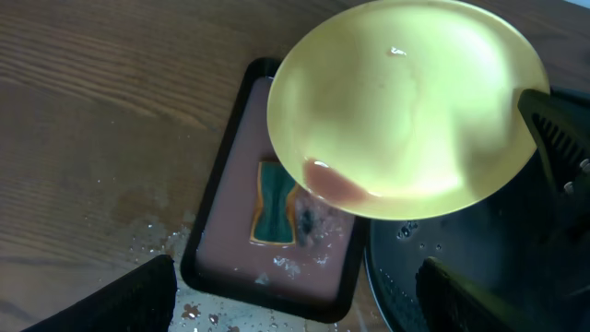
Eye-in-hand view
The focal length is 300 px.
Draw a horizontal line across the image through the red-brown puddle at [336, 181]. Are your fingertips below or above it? below
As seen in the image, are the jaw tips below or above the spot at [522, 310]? above
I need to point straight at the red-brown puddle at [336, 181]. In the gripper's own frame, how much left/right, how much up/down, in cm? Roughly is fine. right 3, down 4
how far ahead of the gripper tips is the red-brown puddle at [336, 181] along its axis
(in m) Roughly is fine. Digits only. 0.14
